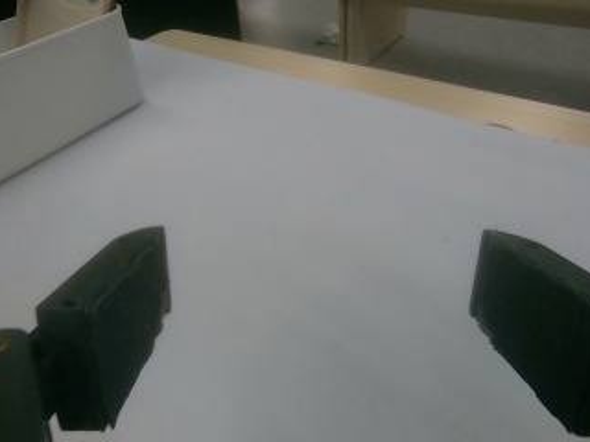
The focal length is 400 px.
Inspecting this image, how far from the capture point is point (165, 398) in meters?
0.20

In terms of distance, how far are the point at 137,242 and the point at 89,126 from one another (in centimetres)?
36.1

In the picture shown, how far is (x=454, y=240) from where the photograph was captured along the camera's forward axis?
261 millimetres

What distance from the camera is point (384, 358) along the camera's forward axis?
0.682 ft

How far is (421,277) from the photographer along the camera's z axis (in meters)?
0.24

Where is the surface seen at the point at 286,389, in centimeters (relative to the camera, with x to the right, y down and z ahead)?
(-0.4, 8.4, 20.0)

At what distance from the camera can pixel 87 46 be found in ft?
1.18

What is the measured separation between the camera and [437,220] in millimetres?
274

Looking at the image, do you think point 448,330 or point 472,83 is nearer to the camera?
point 448,330

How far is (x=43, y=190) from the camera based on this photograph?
333mm

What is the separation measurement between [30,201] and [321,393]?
28.3cm

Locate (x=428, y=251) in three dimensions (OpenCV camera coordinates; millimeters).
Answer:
(84, 19, 256)

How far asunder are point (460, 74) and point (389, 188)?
185.8 centimetres

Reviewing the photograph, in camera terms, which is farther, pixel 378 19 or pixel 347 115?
pixel 378 19

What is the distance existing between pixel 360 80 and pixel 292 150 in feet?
0.60

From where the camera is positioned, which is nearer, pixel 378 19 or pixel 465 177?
pixel 465 177

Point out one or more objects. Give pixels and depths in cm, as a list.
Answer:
- white bin (4,100): 31.9 cm

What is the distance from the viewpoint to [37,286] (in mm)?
260
